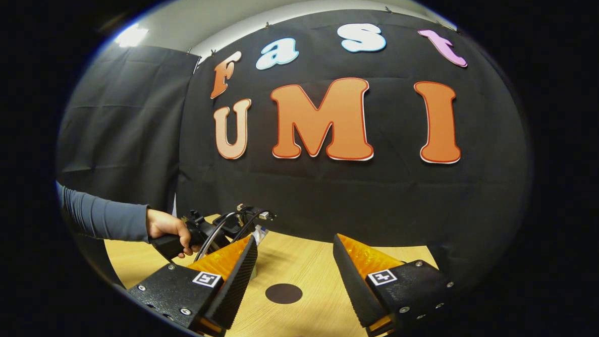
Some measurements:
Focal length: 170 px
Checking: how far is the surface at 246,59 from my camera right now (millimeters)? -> 645 mm.
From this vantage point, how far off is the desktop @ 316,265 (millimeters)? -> 446 mm.
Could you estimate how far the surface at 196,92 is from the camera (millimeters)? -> 790 mm.
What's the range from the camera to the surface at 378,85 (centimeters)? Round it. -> 40 cm.
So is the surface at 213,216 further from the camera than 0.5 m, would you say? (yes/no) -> Yes.
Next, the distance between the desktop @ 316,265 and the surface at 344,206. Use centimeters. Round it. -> 25 cm.
